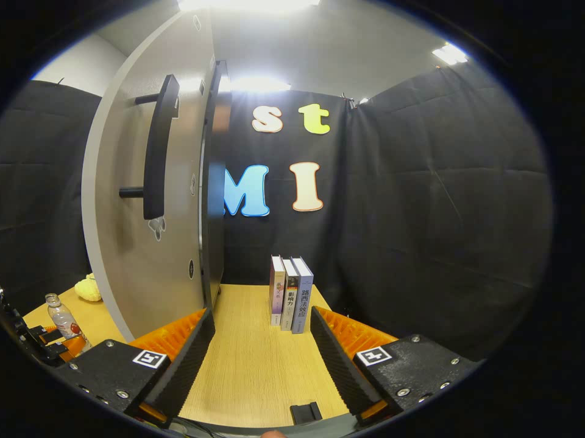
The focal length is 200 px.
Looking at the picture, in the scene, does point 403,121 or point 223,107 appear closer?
point 223,107

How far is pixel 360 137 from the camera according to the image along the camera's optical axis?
100.6 centimetres

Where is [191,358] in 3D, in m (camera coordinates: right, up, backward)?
(-0.052, -0.089, -0.071)

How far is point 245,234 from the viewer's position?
0.97 meters

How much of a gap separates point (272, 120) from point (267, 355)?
1279mm

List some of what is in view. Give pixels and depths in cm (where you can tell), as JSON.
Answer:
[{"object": "door", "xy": [137, 243]}, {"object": "table", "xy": [250, 359], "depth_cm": 35.8}]

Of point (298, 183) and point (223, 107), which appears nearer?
point (223, 107)

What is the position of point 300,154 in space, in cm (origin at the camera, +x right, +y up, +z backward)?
(5.7, 41.8, -105.7)

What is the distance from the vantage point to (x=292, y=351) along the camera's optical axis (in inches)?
16.15

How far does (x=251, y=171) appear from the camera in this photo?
99.2 centimetres

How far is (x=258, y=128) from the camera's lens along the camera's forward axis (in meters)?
1.03

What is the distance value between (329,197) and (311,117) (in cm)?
60.8

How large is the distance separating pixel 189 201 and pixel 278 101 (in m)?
1.14

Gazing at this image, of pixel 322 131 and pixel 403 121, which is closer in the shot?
pixel 403 121

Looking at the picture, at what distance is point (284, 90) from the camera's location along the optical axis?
1.10 metres

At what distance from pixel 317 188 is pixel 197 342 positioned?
102.2cm

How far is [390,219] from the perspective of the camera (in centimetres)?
80.7

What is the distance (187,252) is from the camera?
0.32m
